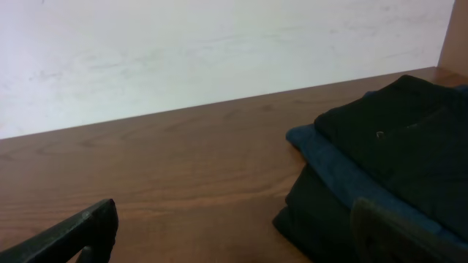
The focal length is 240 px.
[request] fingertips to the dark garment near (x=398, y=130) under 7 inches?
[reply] No
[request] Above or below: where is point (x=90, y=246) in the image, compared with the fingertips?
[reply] Below
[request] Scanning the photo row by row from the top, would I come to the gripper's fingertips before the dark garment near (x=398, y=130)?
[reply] No
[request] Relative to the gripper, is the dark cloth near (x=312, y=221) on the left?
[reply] No
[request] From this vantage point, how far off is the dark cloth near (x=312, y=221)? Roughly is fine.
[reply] 10 inches
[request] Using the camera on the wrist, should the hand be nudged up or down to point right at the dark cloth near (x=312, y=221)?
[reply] Down
